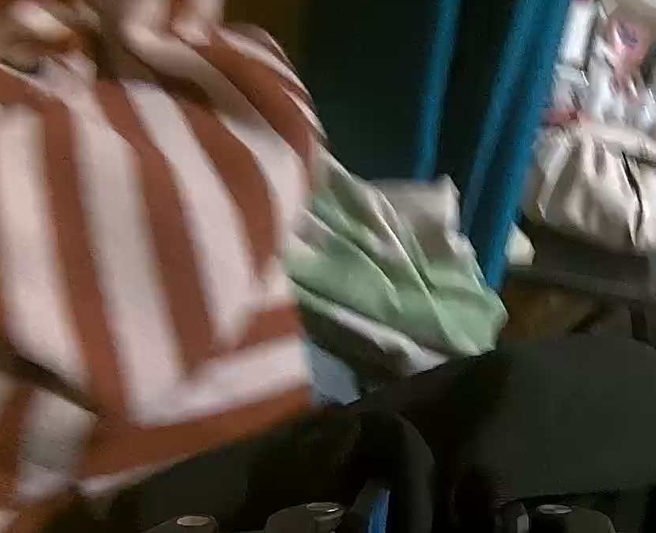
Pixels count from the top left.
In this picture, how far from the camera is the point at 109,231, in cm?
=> 17.8
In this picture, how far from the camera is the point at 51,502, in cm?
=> 19.4
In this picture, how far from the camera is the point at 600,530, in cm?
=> 7.8
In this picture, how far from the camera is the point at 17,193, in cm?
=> 16.7
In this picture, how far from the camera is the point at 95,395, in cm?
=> 16.3
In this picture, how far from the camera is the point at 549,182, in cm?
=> 59.9
